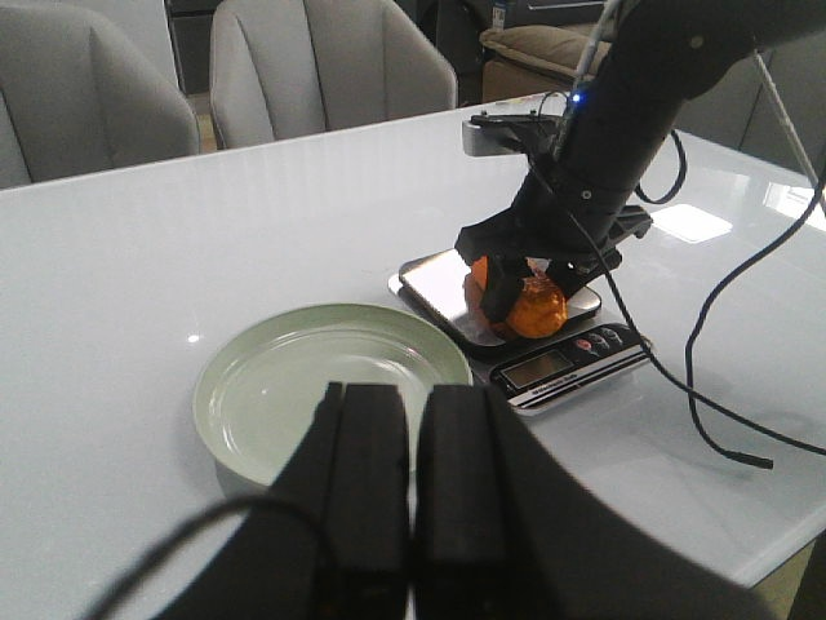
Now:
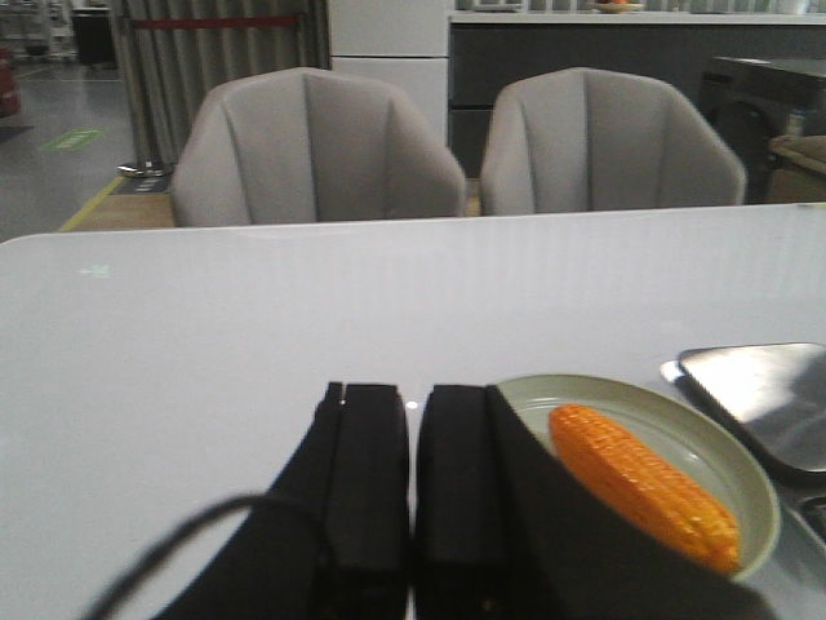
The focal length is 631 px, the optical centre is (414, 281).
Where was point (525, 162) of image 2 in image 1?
[255, 82]
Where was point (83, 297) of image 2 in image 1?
out of view
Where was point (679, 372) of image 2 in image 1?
[401, 284]
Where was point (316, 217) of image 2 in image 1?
[28, 169]
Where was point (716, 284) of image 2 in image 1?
[435, 191]
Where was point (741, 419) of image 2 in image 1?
[448, 315]
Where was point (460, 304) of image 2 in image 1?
[205, 251]
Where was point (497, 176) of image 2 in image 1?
[226, 101]
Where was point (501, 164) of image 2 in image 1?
[229, 88]
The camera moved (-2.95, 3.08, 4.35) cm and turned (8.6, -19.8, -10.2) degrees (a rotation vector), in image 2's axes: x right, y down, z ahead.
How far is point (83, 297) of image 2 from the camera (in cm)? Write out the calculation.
In image 1: out of view, so can't triangulate
Depth by eye: about 67.4 cm
